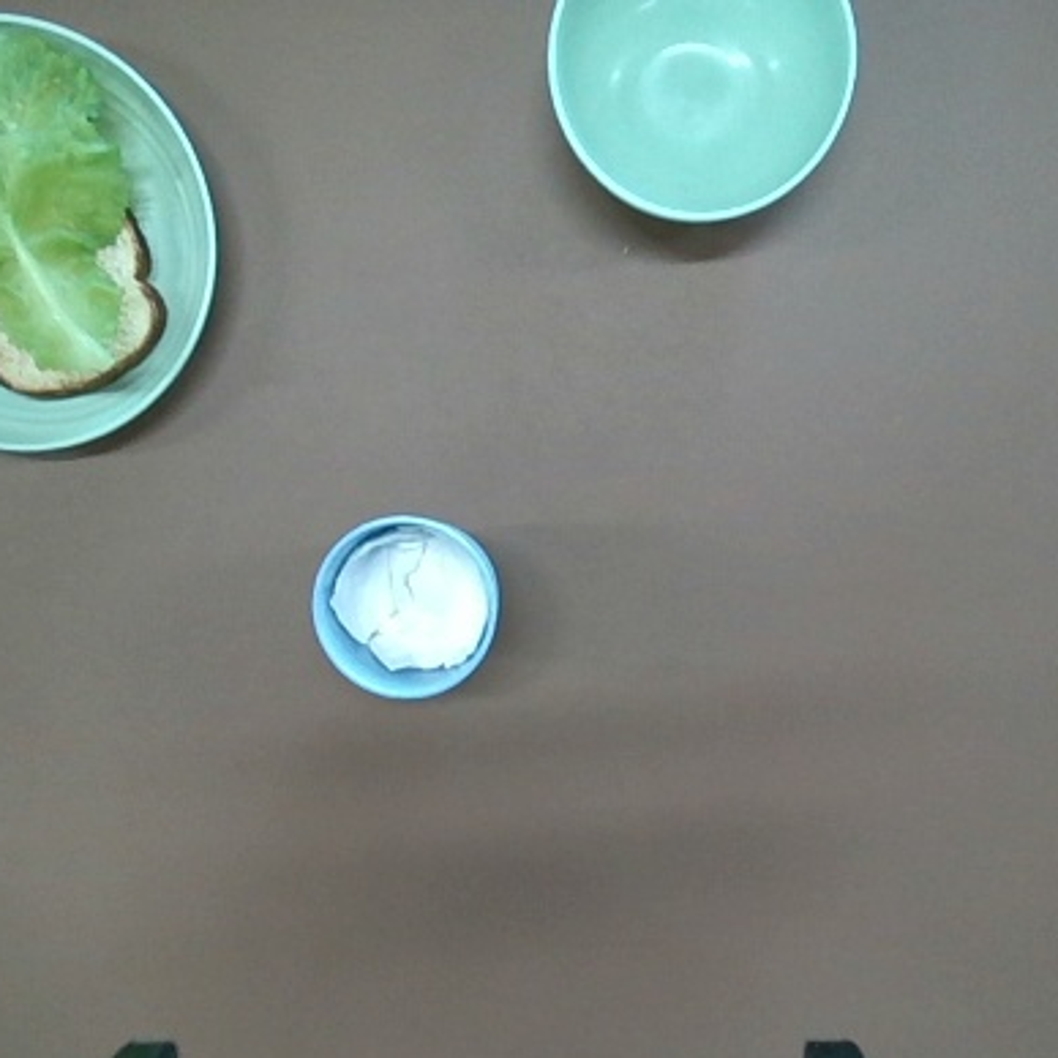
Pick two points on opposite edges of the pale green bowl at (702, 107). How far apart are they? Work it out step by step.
Real span ~ 13.2 cm
Edge pixels: (557, 111), (846, 111)
Apparent span = 846 - 557 = 289 px
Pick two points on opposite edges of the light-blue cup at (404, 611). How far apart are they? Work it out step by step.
Real span ~ 8.6 cm
Edge pixels: (404, 516), (404, 699)
Apparent span = 699 - 516 = 183 px
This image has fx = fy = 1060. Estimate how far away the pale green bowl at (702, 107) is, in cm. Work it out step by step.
Distance from the camera = focal length * real span / apparent span = 1060 * 13.2 / 289 = 48.4 cm
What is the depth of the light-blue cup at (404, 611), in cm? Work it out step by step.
Distance from the camera = focal length * real span / apparent span = 1060 * 8.6 / 183 = 49.8 cm
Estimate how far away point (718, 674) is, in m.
0.56
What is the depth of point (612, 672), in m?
0.56
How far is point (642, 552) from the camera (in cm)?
55.3
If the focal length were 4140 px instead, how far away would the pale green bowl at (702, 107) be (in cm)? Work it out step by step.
Distance from the camera = focal length * real span / apparent span = 4140 * 13.2 / 289 = 189.1 cm
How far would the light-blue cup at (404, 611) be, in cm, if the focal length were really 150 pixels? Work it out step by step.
Distance from the camera = focal length * real span / apparent span = 150 * 8.6 / 183 = 7.0 cm
